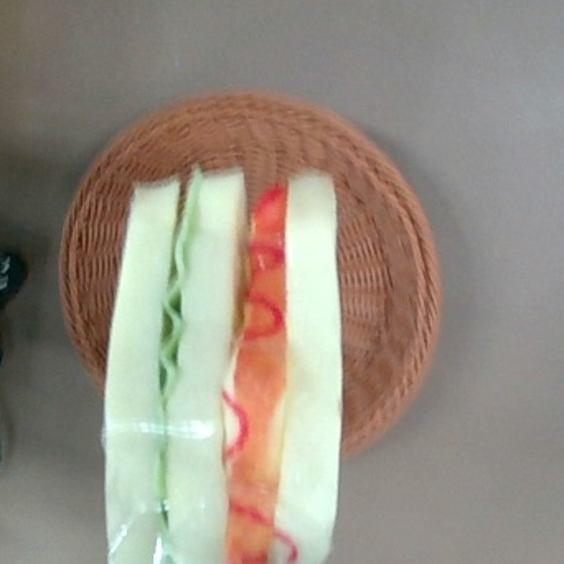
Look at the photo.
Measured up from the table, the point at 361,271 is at 1.8 centimetres.
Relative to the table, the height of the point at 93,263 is 3.6 centimetres.
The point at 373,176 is 5.4 centimetres above the table.
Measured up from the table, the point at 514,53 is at 0.0 centimetres.
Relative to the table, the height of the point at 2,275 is 2.5 centimetres.
